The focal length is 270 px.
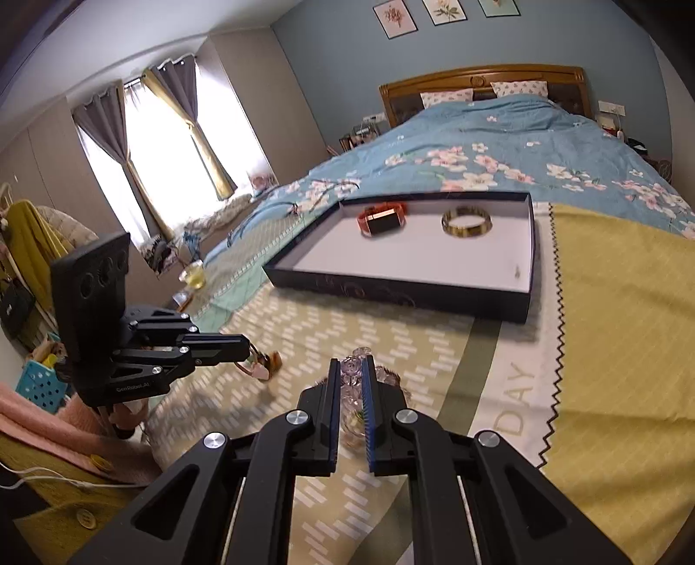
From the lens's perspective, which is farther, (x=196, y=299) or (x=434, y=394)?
(x=196, y=299)

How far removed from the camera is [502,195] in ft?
0.904

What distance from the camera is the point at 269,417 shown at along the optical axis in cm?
19.3

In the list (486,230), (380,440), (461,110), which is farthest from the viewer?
(461,110)

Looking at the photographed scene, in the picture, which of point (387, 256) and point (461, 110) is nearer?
point (387, 256)

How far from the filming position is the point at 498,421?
0.130m

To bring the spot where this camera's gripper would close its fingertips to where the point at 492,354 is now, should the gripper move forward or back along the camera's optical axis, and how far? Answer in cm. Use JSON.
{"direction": "forward", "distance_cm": 3.7}

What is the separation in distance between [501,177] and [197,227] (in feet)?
7.395

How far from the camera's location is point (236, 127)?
6.976 ft

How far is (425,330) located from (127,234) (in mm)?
267

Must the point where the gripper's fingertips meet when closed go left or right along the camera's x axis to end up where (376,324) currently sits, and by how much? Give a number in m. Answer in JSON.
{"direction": "right", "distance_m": 0.023}

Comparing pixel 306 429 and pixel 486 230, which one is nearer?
pixel 306 429

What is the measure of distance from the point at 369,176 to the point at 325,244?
2.370ft

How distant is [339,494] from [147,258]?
7.412 ft

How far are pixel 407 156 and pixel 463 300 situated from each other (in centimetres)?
79.2

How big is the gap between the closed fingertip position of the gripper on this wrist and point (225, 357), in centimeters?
10.8

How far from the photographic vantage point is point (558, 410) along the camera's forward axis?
11.4 centimetres

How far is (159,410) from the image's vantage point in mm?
237

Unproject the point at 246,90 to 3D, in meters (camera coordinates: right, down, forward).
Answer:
(-0.997, -2.057, 1.862)

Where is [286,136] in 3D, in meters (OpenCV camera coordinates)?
(-0.656, -1.719, 2.350)

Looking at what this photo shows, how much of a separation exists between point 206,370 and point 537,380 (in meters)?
0.311

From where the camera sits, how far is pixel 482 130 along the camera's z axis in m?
0.964

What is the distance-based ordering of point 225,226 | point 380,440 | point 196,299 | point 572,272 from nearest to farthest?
point 380,440 < point 572,272 < point 196,299 < point 225,226

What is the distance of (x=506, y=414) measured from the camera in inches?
5.15

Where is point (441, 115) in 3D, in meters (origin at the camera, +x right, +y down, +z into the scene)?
(0.656, -1.317, 1.482)

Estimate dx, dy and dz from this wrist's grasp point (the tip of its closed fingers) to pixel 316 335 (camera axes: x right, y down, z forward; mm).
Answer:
(-32, -4, 120)

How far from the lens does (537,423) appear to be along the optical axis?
11.6cm
